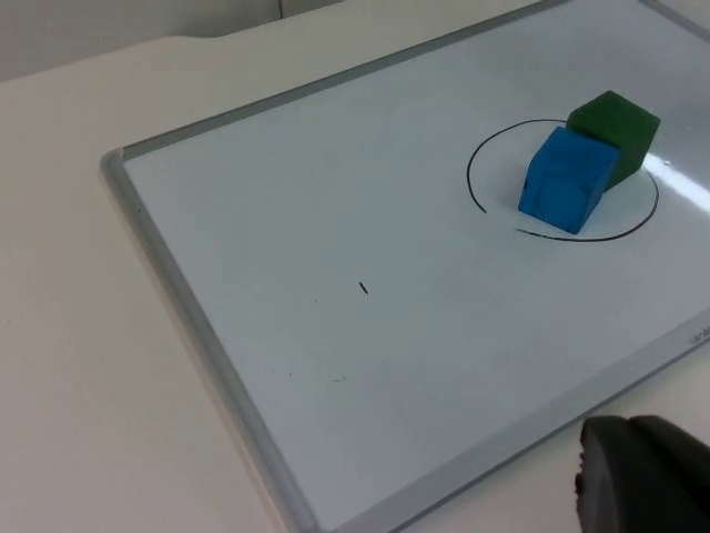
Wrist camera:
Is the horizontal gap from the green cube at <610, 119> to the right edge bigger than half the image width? no
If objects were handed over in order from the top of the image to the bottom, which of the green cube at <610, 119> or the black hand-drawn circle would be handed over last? the black hand-drawn circle
